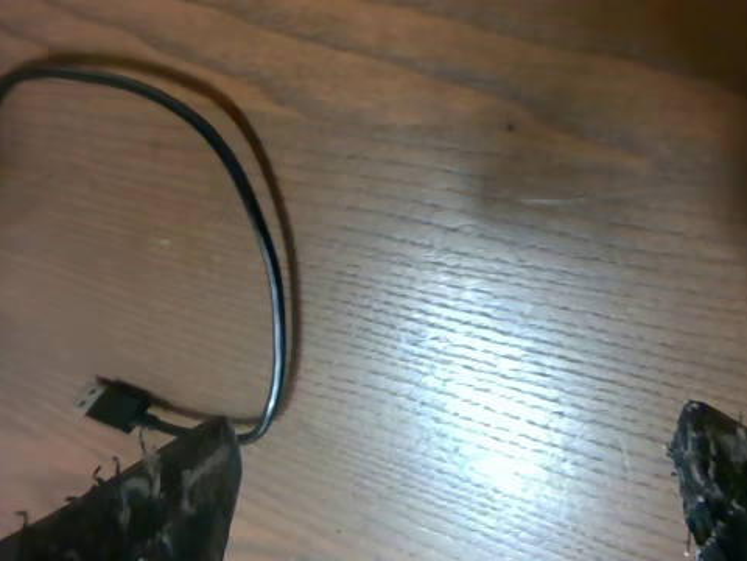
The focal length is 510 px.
Ignoring sideways offset, the plug at (112, 402) is ahead of the fingertips along the tool axis by 10.2 centimetres.
Measured against the claw, the plug at (112, 402) lies left.
